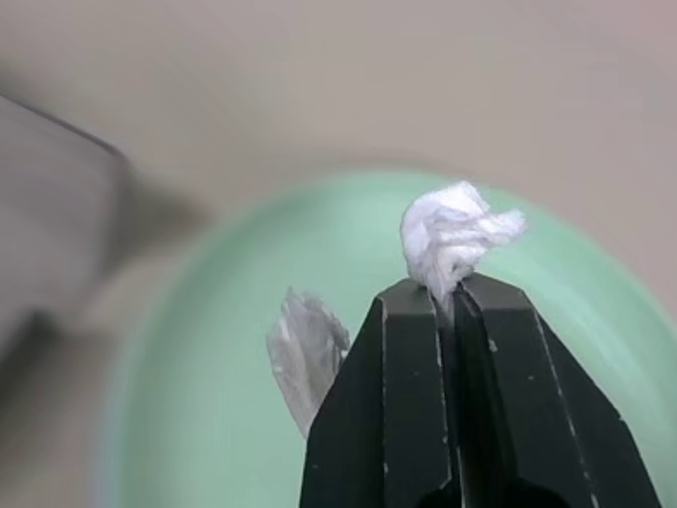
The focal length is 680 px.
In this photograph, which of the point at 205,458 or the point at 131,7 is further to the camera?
the point at 131,7

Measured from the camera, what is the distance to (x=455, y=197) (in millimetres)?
105

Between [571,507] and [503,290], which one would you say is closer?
[571,507]

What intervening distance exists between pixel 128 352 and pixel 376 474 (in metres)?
0.15

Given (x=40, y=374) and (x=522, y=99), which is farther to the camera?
(x=522, y=99)

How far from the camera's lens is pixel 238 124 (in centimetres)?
26.7

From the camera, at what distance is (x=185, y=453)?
7.49 inches

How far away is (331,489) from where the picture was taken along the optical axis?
0.206 ft

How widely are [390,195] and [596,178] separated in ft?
0.42

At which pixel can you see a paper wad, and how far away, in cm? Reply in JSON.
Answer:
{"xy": [455, 235], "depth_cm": 9.7}

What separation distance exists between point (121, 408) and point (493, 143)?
0.20m

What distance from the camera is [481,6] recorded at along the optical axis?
36.9 centimetres

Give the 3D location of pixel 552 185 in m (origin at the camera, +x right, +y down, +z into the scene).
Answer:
(0.099, -0.032, 0.312)

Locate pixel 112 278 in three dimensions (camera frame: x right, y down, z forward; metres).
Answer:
(-0.070, 0.007, 0.215)

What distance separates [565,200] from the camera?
30.9cm

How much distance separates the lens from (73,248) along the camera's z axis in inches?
8.53

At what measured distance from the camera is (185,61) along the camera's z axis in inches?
10.91

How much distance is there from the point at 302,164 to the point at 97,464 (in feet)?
0.43
